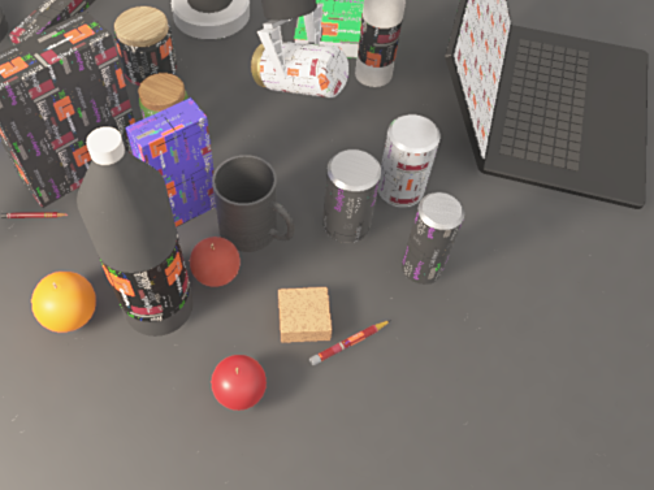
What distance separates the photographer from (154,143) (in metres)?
0.745

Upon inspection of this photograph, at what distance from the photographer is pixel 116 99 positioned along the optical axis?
0.860m

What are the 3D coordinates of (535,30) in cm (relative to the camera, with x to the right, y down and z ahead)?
(34.9, -36.2, 113.7)

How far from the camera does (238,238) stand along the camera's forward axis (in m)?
0.850

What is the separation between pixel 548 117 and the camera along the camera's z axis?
1026 millimetres

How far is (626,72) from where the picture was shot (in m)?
1.090

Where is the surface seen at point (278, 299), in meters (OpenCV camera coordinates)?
(-0.062, 0.069, 0.828)

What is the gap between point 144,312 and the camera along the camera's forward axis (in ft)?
2.451

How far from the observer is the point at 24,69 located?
29.28 inches

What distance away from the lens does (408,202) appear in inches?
36.16

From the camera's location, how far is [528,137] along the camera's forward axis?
1002 mm

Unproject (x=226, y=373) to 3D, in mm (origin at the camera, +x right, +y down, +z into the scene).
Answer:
(-112, 143, 722)
